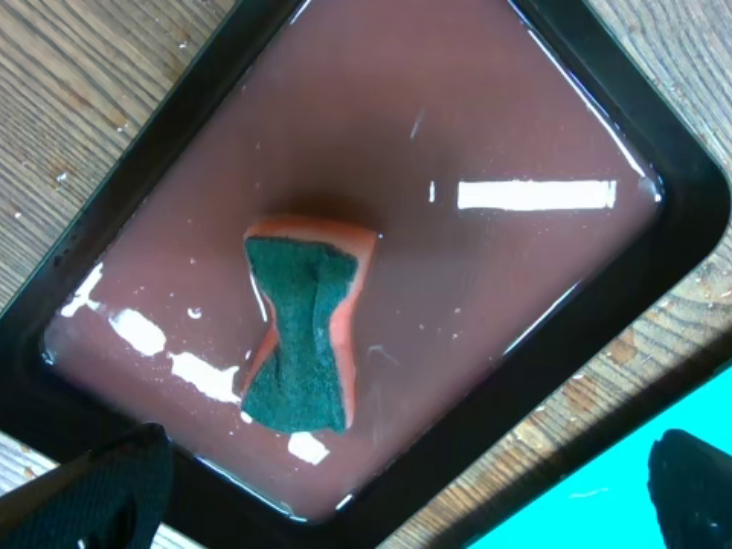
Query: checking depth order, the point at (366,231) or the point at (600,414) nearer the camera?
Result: The point at (366,231)
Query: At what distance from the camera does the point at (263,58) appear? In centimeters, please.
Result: 19.9 cm
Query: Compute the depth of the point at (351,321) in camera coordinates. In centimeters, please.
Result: 23.4 cm
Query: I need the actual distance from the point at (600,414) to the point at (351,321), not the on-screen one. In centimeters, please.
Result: 14.4 cm
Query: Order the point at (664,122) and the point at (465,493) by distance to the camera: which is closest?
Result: The point at (664,122)
